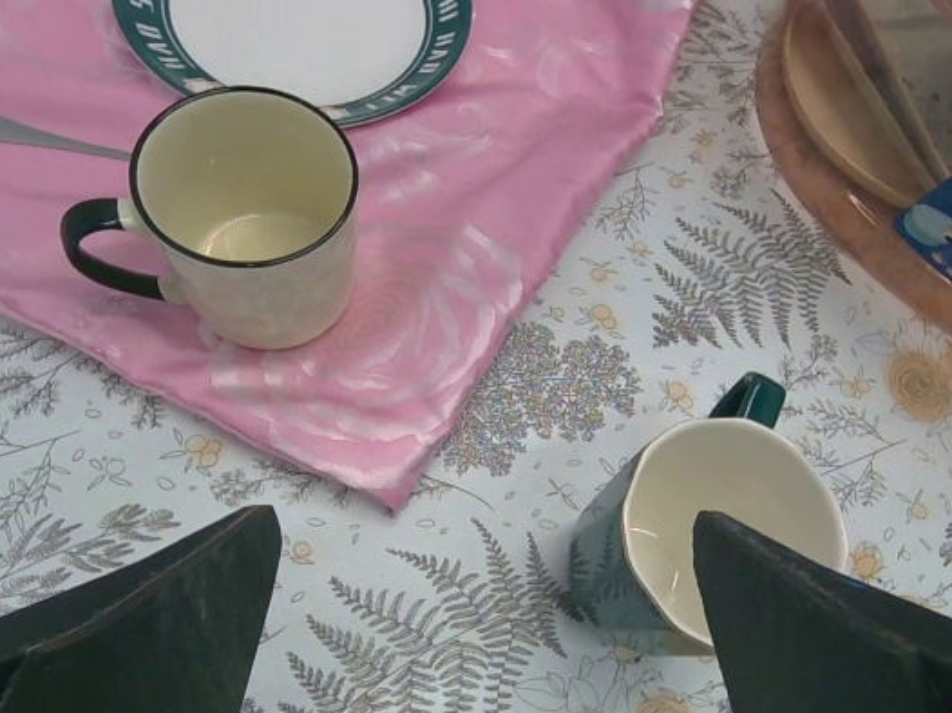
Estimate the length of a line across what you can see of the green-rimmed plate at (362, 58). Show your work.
Real span ≈ 16.7 cm
Opposite edges: (145, 63), (455, 63)
Span in pixels = 455 − 145 = 310 px
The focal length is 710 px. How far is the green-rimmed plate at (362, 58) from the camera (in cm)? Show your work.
Distance = focal length × real span ÷ span in pixels = 710 × 16.7 ÷ 310 = 38.2 cm
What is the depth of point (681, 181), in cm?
43.3
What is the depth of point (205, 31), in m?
0.400
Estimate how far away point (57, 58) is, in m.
0.382
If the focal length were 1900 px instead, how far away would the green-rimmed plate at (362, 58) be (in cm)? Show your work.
Distance = focal length × real span ÷ span in pixels = 1900 × 16.7 ÷ 310 = 102.4 cm
